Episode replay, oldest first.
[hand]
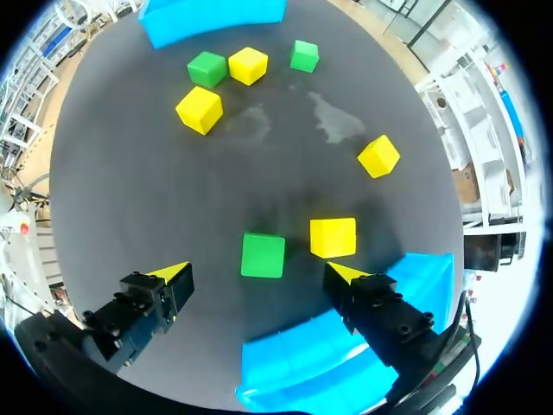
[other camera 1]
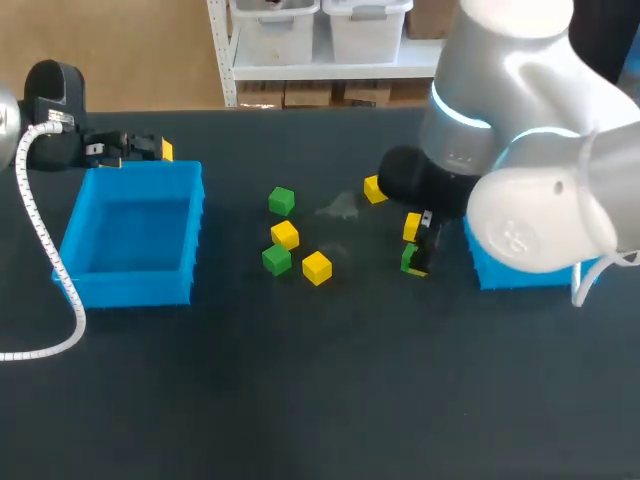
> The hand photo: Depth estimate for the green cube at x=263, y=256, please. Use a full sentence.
The green cube at x=263, y=256 sits 0.121 m from the camera.
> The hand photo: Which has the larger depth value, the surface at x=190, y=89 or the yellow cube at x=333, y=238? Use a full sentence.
Out of the surface at x=190, y=89 and the yellow cube at x=333, y=238, the one further from the camera is the surface at x=190, y=89.
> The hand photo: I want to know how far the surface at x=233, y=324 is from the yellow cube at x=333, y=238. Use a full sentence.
The actual distance between the surface at x=233, y=324 and the yellow cube at x=333, y=238 is close to 0.119 m.
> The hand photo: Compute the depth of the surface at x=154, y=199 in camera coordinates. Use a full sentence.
The surface at x=154, y=199 appears at a camera distance of 0.150 m.
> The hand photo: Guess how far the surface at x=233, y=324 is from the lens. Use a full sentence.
The surface at x=233, y=324 appears at a camera distance of 0.141 m.
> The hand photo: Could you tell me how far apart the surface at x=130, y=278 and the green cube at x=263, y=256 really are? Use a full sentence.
The real-world distance between the surface at x=130, y=278 and the green cube at x=263, y=256 is approximately 0.085 m.
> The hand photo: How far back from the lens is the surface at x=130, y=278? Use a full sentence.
The surface at x=130, y=278 appears at a camera distance of 0.062 m.
